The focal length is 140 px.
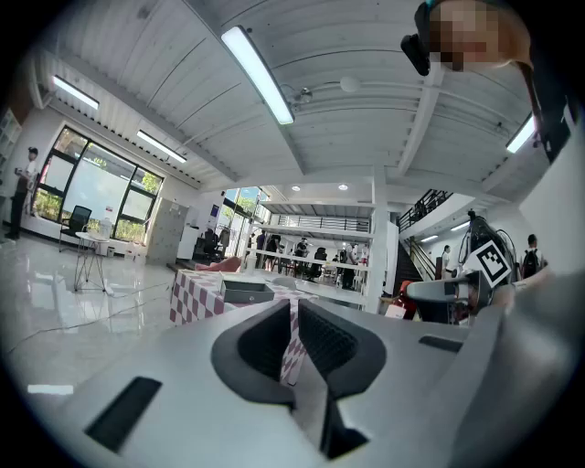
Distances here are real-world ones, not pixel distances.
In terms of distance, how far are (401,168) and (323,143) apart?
1474mm

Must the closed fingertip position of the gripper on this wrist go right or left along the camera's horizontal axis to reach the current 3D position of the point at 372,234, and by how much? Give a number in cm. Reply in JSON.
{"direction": "right", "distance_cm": 107.8}

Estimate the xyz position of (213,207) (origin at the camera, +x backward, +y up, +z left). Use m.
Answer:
(-4.916, 0.992, 3.075)

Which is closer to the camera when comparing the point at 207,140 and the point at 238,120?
the point at 238,120

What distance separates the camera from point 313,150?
2275 mm

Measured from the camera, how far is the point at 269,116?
1.501 meters

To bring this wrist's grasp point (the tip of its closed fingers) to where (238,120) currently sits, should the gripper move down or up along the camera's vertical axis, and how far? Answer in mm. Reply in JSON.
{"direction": "up", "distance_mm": 1857}

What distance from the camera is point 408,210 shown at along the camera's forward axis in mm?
5925

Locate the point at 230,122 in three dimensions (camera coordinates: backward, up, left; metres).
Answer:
(-1.803, 1.820, 1.012)

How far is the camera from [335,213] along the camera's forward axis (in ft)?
7.658

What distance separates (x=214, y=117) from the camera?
1671 millimetres

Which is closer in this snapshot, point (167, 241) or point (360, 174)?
point (360, 174)

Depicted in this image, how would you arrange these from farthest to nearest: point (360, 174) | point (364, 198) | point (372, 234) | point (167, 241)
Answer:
point (364, 198) > point (167, 241) > point (360, 174) > point (372, 234)

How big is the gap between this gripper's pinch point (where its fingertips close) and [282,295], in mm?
780

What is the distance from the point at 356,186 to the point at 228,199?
6.203 m

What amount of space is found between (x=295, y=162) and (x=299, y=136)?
0.483 m

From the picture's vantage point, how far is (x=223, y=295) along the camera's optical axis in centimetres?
54.8

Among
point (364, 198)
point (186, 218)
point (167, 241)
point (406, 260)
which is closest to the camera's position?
point (167, 241)

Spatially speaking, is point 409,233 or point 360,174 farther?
point 409,233

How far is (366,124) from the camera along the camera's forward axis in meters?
1.520

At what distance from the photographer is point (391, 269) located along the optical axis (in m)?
3.372

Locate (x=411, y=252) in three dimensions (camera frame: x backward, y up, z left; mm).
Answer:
(-4983, -862, -5291)

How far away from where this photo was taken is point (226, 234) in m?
5.349

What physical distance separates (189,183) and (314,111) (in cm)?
438.8

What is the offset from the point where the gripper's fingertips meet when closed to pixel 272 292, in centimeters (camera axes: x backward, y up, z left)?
(-54.4, -24.0, 10.5)

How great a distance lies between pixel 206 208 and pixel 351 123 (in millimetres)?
5091

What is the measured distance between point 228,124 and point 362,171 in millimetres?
2589
